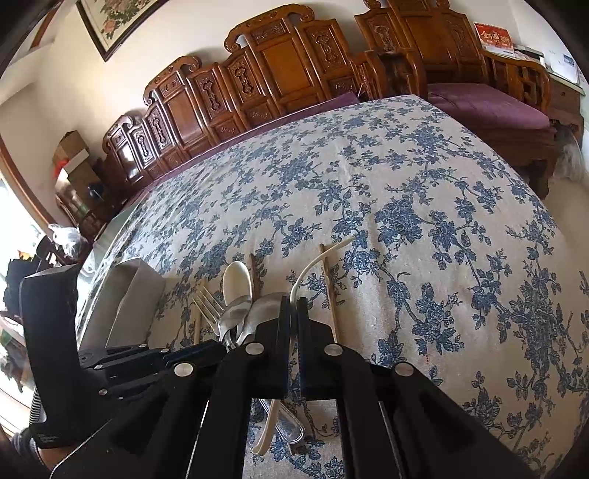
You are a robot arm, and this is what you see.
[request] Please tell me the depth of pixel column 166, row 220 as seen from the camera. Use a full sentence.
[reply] Looking through the camera, pixel column 166, row 220 is about 46.3 cm away.
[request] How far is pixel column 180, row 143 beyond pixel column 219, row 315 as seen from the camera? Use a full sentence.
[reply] The extra depth of pixel column 180, row 143 over pixel column 219, row 315 is 104.7 cm.
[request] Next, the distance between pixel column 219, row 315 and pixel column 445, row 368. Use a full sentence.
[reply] From pixel column 219, row 315 to pixel column 445, row 368 it is 21.5 cm.
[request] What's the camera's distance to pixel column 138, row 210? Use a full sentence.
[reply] The range from the camera to pixel column 138, row 210 is 65.3 cm.
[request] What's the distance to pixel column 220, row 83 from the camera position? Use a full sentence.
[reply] The distance between the lens and pixel column 220, row 83 is 100.8 cm.
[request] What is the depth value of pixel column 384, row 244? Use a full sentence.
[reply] The camera is separated from pixel column 384, row 244 by 20.3 cm.
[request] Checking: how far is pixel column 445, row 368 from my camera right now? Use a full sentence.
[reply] By my estimate, pixel column 445, row 368 is 11.4 cm from the camera.
